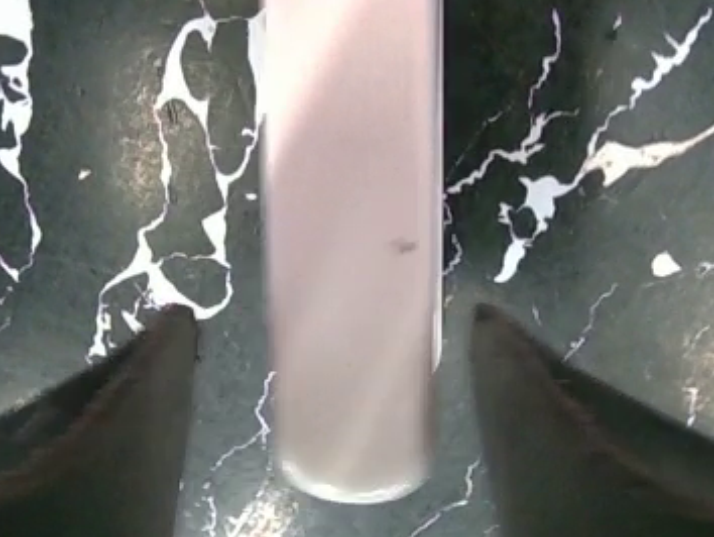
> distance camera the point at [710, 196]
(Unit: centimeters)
~16.6 centimetres
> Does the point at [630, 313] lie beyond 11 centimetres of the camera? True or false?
True
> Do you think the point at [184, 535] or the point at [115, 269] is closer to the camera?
The point at [115, 269]
